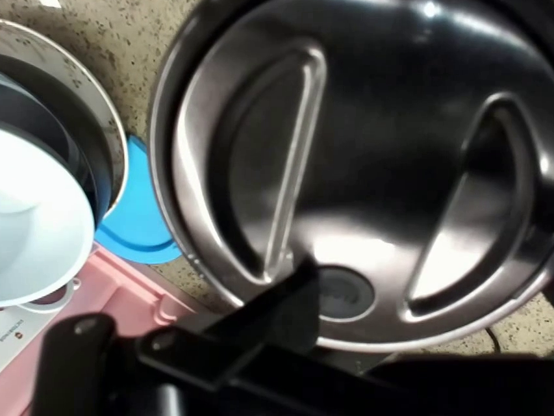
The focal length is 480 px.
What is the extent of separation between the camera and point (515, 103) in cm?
11.5

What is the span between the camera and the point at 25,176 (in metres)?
0.378

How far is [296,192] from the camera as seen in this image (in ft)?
0.456

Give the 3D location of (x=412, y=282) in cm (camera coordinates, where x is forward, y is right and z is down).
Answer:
(14.2, 4.1, 2.3)

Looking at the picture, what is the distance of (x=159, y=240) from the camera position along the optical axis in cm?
44.5

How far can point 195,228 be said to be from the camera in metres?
0.149

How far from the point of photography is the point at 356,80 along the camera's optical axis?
0.121 metres

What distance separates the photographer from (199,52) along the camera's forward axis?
5.02 inches

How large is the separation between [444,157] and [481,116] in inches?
0.55

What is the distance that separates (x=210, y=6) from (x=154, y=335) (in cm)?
8.0

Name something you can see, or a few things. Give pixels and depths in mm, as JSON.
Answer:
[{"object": "round grey button", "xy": [346, 294], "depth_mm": 148}]

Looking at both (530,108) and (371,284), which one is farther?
(371,284)

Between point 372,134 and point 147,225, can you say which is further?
point 147,225

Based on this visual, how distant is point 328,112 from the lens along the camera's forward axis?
0.127m

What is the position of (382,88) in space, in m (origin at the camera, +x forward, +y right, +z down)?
(0.121, 0.027, -0.031)

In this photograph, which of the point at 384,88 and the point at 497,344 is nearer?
the point at 384,88

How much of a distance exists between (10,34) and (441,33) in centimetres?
33.8
